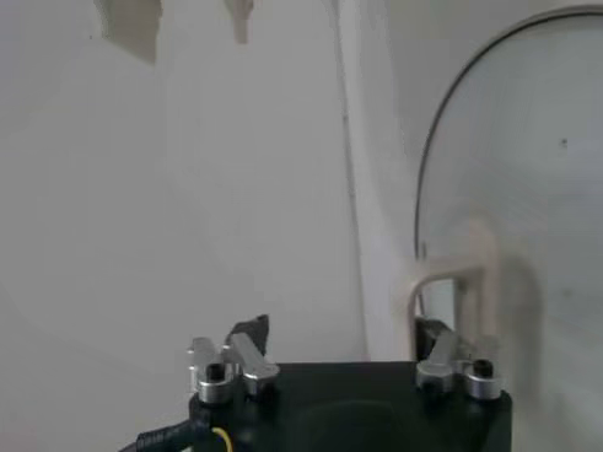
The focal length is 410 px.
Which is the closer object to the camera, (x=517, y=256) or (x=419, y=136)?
(x=517, y=256)

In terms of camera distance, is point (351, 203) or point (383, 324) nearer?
point (383, 324)

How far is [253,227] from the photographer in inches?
22.82

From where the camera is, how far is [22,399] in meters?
0.589

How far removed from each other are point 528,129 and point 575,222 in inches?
1.92

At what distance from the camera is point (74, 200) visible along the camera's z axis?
0.546 metres

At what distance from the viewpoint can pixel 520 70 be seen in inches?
7.34

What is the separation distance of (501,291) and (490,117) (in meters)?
0.108

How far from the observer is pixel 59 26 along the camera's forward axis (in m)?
0.505

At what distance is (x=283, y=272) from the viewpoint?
597mm

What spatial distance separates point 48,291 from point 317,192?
39.8 centimetres

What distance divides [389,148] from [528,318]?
0.733ft

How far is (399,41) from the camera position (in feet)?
1.080

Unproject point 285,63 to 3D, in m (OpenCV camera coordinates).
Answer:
(-0.021, -0.216, 0.543)

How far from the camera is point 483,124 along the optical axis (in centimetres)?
22.4

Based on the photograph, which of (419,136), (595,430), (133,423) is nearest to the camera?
(595,430)

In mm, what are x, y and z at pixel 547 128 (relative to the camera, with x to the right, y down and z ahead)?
(108, -43, 175)

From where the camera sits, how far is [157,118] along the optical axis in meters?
0.538

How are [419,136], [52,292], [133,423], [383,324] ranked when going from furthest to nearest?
[133,423] > [52,292] > [383,324] > [419,136]

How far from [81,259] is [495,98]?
1.794 feet

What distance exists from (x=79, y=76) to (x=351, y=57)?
34.2 centimetres

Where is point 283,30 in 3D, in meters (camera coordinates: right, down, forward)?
(-0.024, -0.256, 0.535)

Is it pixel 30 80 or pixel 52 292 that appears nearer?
pixel 30 80
